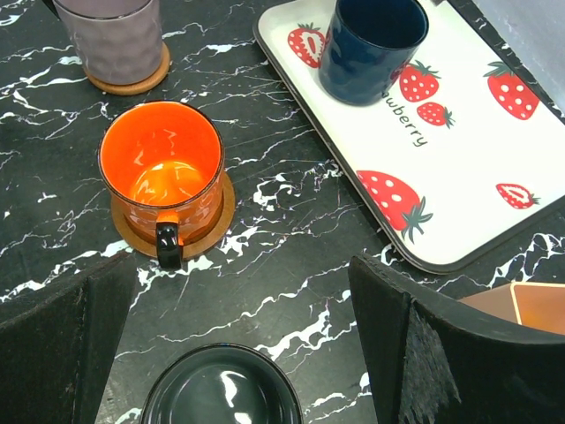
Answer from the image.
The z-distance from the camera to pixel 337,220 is 36.9 centimetres.
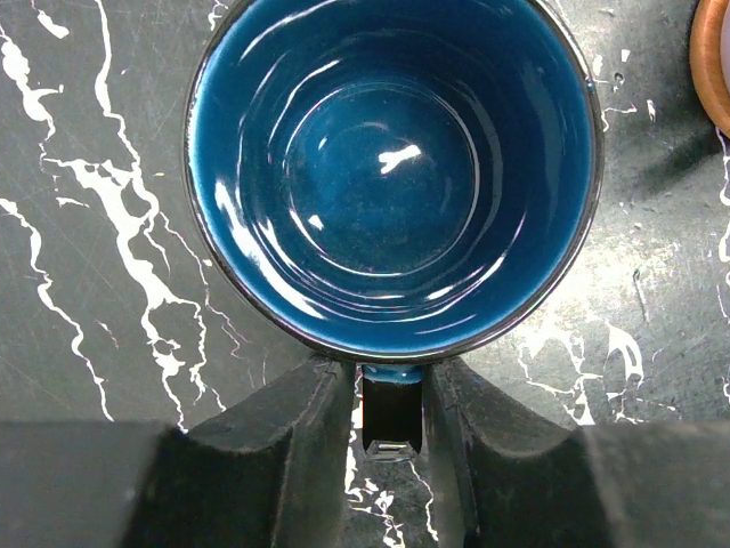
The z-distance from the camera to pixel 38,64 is 18.8 centimetres.
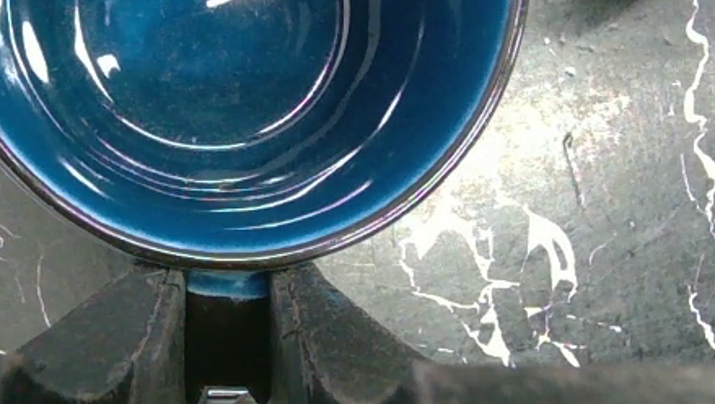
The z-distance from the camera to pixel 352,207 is 11.5 centimetres.
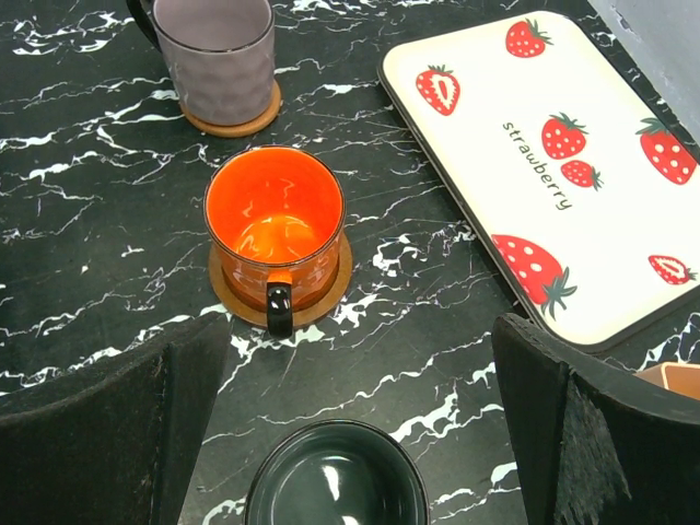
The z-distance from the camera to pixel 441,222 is 41.3 centimetres.
